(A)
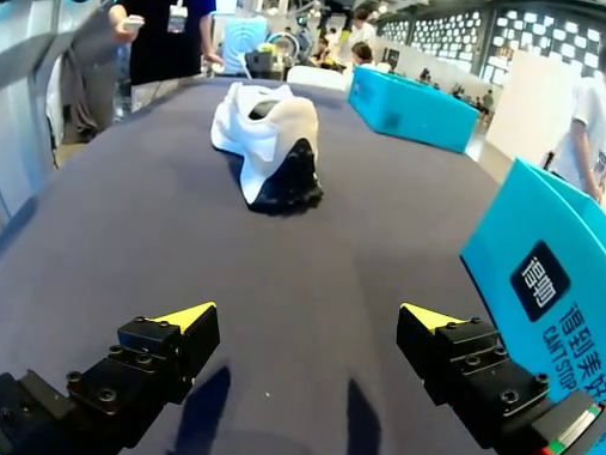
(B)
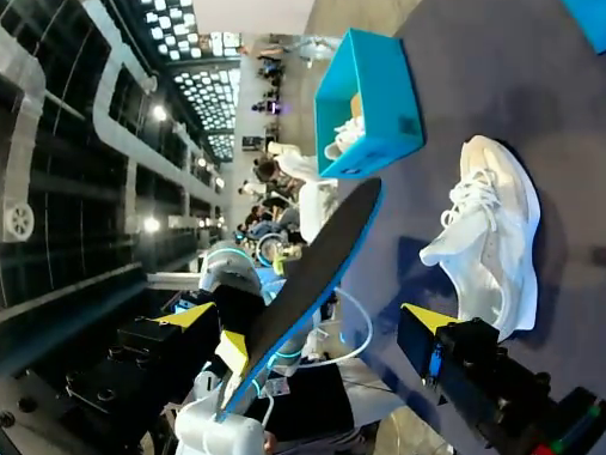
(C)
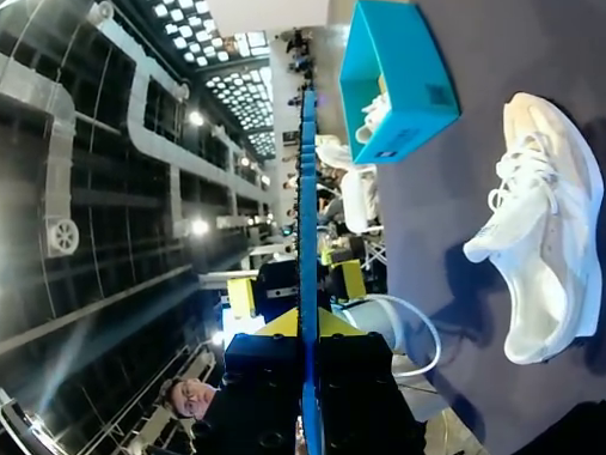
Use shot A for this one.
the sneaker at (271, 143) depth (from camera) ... 23.9 cm
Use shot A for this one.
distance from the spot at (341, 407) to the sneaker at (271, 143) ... 23.6 cm
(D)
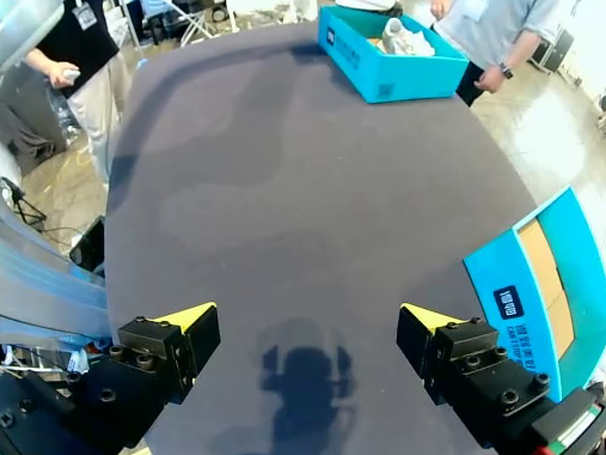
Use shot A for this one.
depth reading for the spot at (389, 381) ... 15.3 cm
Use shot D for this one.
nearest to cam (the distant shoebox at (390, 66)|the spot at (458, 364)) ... The spot at (458, 364)
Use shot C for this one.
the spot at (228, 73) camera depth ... 638.9 cm
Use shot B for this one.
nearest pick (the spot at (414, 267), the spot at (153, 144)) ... The spot at (414, 267)
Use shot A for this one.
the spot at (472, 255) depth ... 24.7 cm
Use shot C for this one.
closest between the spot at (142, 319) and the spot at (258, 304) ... The spot at (258, 304)
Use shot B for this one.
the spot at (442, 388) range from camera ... 6.4 cm
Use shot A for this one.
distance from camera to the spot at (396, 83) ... 49.1 cm
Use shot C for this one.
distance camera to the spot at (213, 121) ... 718.4 cm
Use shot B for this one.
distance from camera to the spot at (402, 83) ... 45.8 cm
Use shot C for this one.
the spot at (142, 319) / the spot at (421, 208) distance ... 580.9 cm
